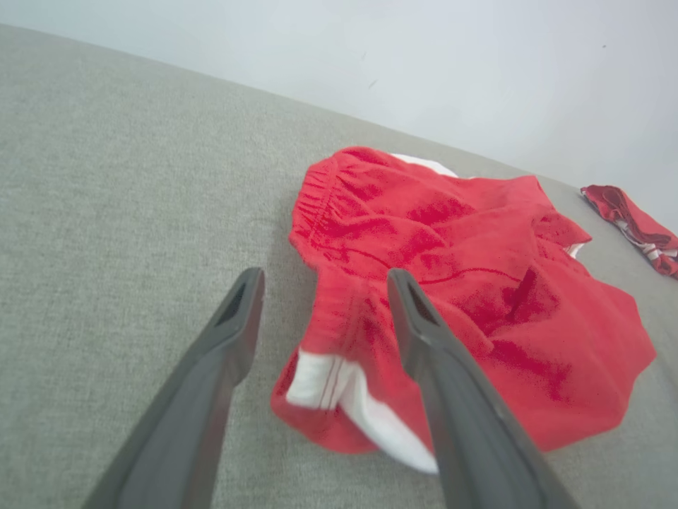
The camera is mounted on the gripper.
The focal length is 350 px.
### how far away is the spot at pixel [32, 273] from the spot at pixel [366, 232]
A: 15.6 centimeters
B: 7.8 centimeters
A

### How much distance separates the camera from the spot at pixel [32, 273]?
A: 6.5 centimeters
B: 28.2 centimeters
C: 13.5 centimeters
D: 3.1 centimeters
C

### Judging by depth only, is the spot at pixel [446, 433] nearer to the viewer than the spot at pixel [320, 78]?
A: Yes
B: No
A

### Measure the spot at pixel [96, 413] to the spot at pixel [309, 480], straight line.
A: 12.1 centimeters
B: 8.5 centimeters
B

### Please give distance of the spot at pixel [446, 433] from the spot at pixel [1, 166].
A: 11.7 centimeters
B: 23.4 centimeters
B

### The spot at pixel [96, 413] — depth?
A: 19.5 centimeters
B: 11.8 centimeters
B

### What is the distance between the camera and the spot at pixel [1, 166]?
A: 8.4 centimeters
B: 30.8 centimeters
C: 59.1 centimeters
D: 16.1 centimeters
D

